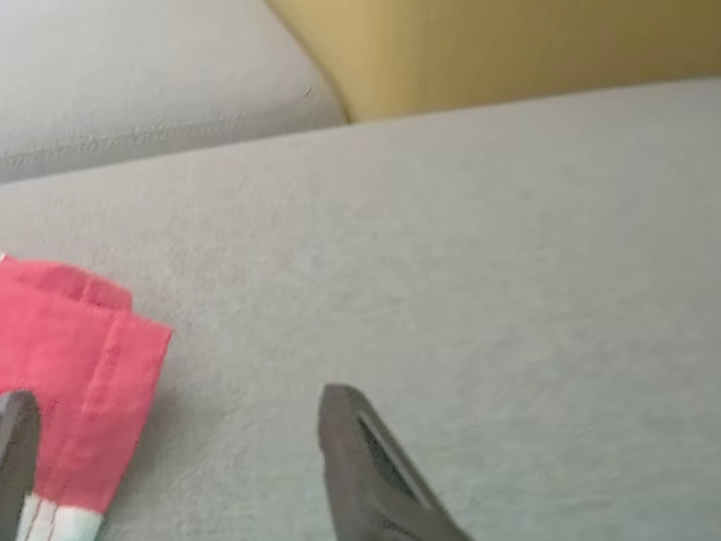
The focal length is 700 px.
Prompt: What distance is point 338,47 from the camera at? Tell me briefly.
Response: 705 mm.

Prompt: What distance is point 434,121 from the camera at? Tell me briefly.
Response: 425 mm.

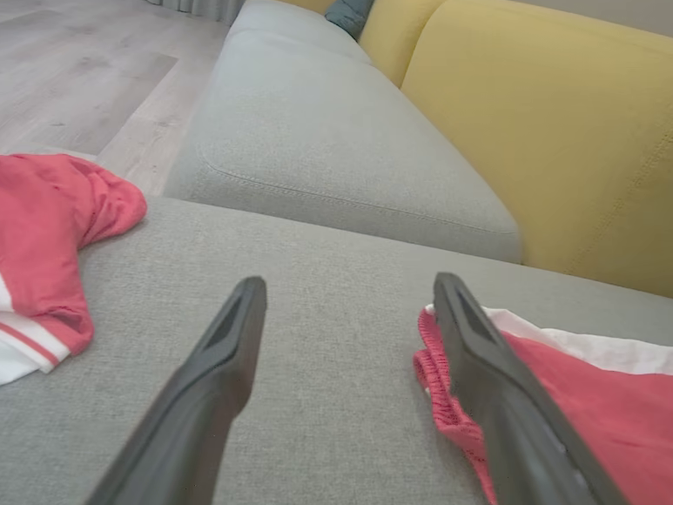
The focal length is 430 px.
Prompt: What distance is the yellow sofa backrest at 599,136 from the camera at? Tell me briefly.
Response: 644 mm.

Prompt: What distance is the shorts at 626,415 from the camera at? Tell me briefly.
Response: 283 mm.

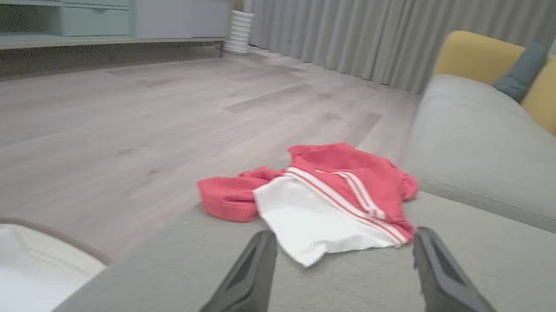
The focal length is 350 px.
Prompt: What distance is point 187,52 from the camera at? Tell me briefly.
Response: 3190 mm.

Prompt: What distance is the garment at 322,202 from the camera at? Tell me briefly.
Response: 391 mm.

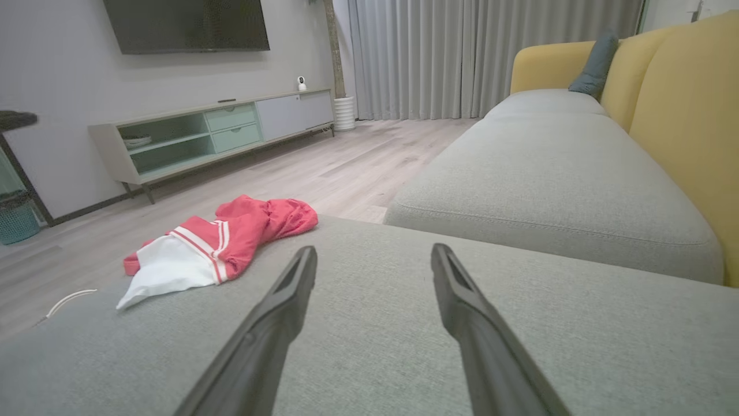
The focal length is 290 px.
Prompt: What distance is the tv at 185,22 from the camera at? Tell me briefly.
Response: 1957 mm.

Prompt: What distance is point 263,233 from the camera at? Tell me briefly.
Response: 402 mm.

